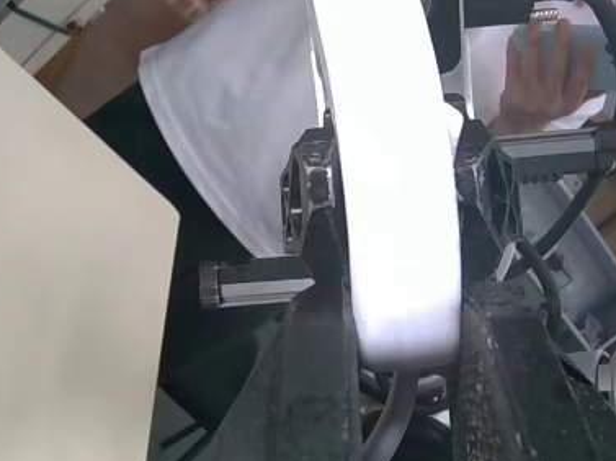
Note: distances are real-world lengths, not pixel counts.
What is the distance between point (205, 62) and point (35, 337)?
0.47 meters

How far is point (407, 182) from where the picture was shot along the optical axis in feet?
0.27

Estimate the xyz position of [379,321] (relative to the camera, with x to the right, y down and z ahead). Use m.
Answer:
(0.009, 0.012, 0.083)

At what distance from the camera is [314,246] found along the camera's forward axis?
0.10 m

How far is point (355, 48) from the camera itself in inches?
3.46

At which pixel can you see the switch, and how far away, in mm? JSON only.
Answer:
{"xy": [381, 187], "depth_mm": 83}

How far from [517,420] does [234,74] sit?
786 millimetres

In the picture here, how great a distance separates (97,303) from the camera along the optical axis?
0.54m

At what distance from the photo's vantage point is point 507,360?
0.07m

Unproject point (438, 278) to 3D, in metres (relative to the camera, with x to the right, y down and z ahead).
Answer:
(0.017, 0.006, 0.082)

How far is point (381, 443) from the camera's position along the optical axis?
0.10 metres

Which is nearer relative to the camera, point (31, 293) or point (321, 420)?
point (321, 420)

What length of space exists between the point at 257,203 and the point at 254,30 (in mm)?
217

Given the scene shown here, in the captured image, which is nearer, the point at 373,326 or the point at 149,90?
the point at 373,326

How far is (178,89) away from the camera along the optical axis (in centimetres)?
83.2

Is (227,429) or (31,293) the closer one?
(227,429)

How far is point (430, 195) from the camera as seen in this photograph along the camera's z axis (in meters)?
0.08

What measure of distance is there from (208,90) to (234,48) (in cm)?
6.2
